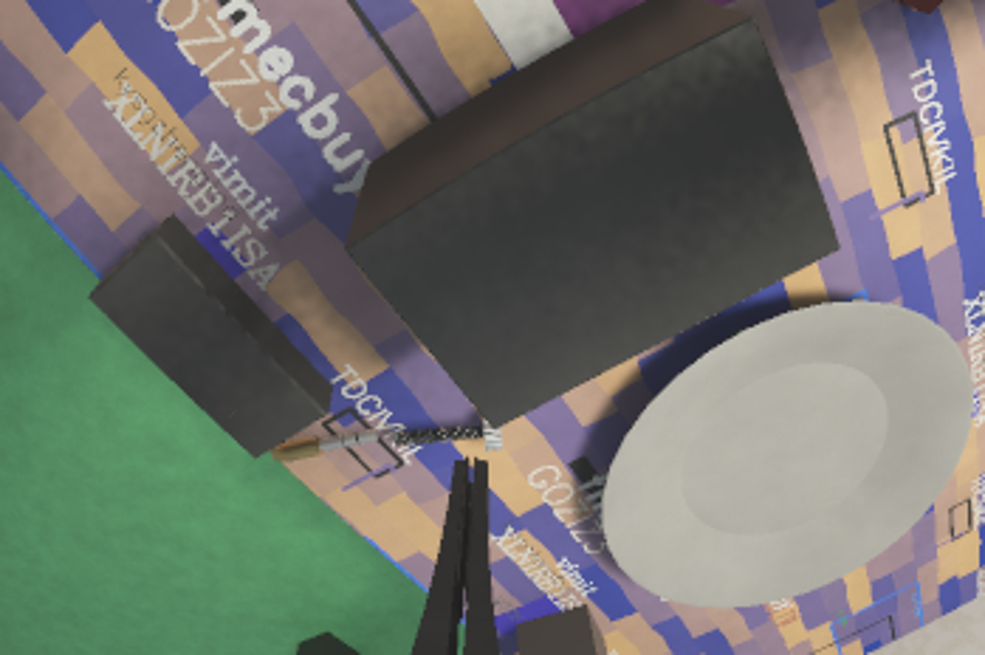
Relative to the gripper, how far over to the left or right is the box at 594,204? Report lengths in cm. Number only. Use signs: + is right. 3.0
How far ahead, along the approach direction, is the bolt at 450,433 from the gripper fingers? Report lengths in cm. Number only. 13.6
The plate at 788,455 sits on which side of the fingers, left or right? right
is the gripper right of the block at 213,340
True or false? true
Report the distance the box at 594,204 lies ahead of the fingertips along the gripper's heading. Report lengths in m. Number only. 0.084
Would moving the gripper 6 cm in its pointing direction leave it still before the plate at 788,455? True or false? true
